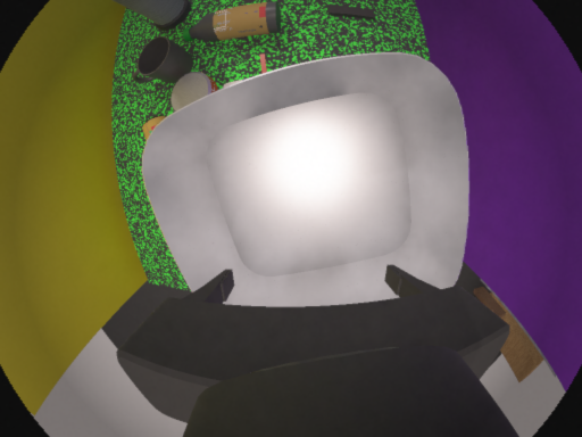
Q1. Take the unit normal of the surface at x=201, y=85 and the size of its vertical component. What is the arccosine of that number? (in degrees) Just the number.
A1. 2

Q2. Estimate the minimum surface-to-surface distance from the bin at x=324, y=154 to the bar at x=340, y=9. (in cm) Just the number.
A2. 15.8

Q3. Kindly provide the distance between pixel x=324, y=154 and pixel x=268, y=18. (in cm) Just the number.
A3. 24.6

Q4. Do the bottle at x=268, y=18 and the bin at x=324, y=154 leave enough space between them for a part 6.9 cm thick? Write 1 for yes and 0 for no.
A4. 1

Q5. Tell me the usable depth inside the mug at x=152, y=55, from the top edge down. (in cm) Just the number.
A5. 7.7

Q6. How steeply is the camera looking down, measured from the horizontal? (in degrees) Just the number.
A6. 69

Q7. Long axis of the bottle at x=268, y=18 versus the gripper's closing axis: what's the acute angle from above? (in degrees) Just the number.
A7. 2

